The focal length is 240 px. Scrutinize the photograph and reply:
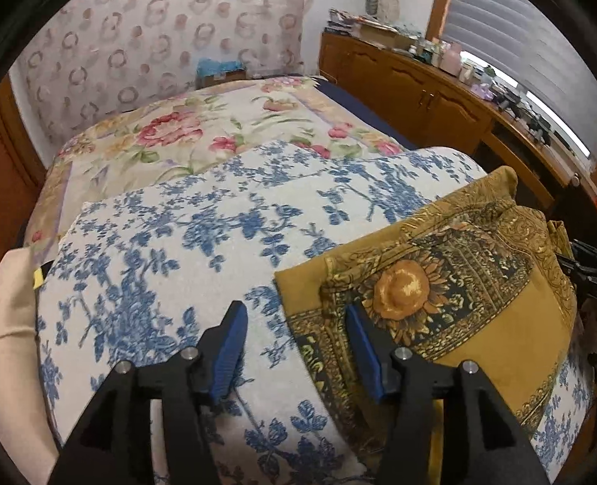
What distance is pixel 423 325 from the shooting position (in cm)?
10.9

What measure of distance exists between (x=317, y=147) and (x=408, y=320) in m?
0.664

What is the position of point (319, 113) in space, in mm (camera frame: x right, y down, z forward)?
(84, -503, 824)

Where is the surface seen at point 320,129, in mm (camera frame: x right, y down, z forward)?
(75, -390, 751)

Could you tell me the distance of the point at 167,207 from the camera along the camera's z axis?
38.0cm

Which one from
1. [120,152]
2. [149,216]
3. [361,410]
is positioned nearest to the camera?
[361,410]

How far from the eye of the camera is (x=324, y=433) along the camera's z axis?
0.087 meters

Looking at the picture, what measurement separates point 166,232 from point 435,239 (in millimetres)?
187

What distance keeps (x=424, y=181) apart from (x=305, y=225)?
0.467 feet

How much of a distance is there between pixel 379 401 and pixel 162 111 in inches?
45.05

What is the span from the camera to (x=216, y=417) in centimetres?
8.9

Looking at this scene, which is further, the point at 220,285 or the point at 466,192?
the point at 466,192

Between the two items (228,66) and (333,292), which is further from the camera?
(228,66)

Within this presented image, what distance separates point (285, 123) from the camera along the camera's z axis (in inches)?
29.79

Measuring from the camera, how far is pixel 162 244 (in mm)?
140

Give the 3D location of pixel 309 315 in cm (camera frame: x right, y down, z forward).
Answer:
(0.6, 3.9, 12.2)

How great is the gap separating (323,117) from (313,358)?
88.4cm

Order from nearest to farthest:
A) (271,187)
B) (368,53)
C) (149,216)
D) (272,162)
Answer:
(271,187), (149,216), (272,162), (368,53)

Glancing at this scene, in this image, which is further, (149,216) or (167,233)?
(149,216)

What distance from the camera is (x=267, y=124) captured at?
29.27 inches

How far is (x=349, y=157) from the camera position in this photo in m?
0.666

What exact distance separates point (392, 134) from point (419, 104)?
57.4 cm

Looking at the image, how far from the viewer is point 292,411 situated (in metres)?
0.092
